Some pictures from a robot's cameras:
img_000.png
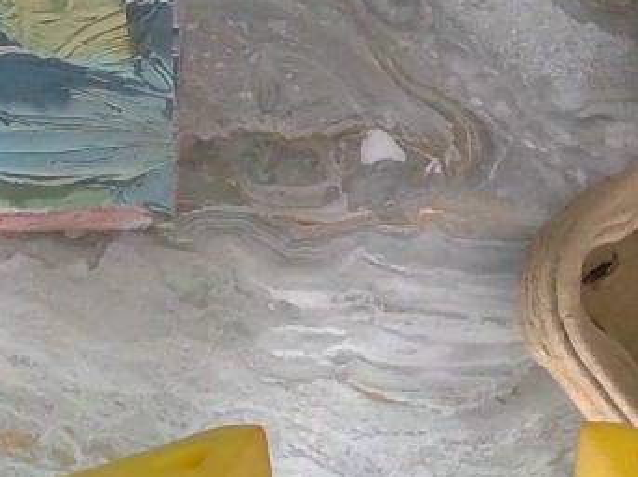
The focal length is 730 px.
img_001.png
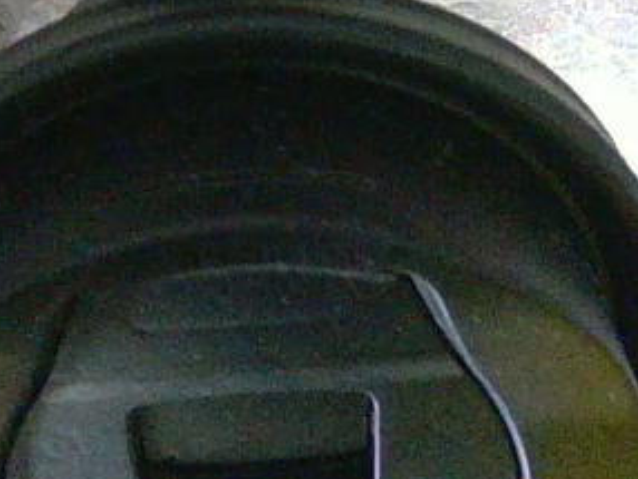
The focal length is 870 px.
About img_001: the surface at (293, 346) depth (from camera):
7 centimeters
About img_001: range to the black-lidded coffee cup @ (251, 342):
7 centimeters
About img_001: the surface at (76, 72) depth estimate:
7 centimeters
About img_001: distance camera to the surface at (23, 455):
8 centimeters
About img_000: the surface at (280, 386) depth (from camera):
31 centimeters
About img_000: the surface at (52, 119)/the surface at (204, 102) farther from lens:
the surface at (204, 102)
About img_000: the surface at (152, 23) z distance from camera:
15 centimeters
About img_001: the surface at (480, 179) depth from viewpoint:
8 centimeters
